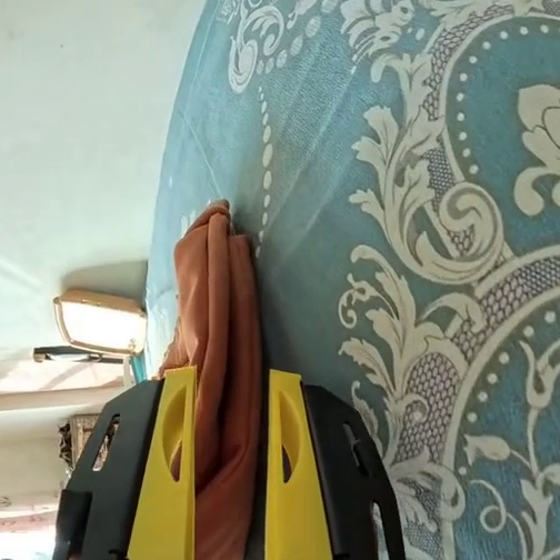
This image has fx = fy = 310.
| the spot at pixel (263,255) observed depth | 30.4 cm |
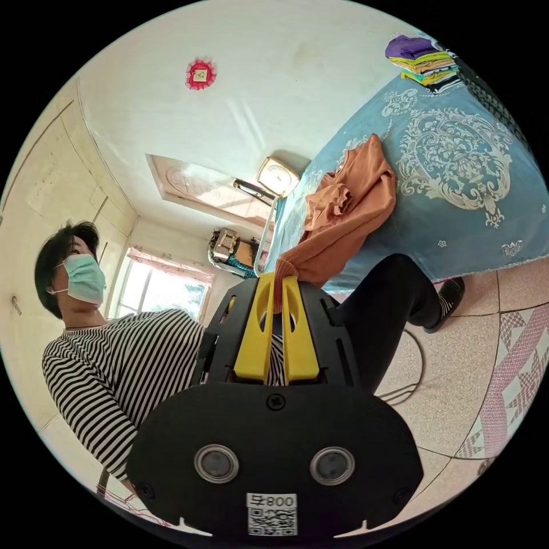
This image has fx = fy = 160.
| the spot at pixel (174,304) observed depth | 357.8 cm |
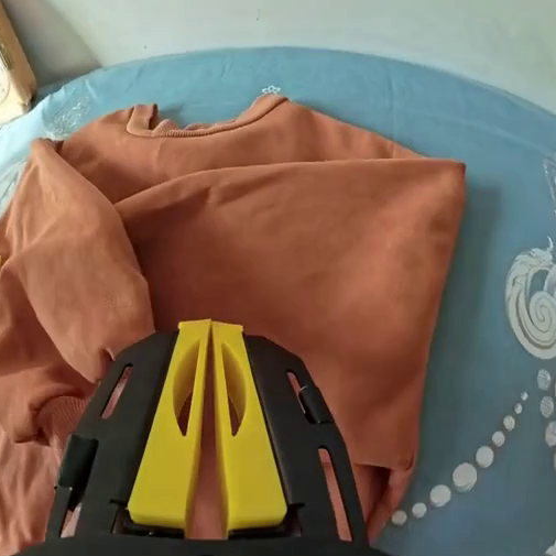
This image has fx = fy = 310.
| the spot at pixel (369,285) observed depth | 24.9 cm |
